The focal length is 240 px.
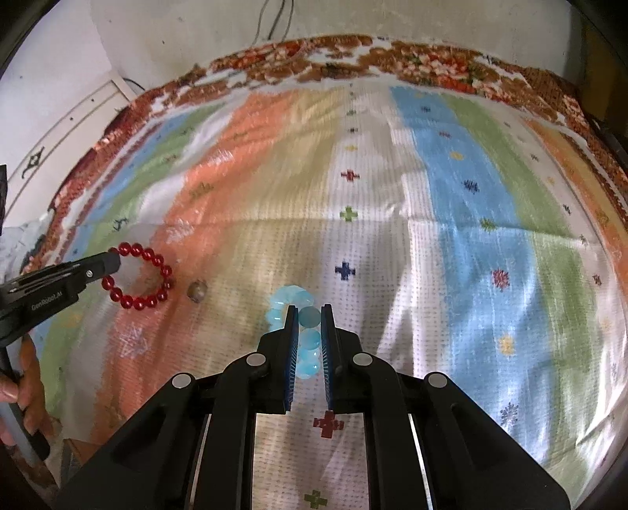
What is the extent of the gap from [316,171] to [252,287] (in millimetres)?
151

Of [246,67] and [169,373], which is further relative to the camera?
[246,67]

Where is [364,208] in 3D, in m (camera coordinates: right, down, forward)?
(0.048, -0.046, 0.222)

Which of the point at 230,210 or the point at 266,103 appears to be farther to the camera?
the point at 266,103

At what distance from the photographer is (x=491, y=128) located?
304mm

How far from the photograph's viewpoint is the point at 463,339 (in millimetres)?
147

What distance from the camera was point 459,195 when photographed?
218mm

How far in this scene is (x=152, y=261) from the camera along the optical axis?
20.3 centimetres

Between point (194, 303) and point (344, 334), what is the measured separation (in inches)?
6.12

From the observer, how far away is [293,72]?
1.750 ft

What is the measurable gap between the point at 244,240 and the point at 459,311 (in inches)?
7.87

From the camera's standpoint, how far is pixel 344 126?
0.321 m

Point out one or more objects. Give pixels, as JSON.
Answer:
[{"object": "blue bracelet", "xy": [304, 337]}]

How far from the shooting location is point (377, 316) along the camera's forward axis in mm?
168

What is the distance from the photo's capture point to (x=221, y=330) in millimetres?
179

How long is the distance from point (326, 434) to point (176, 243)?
23.8 centimetres

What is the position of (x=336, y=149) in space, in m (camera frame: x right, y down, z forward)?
(0.030, -0.138, 0.287)

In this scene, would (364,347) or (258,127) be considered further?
(258,127)
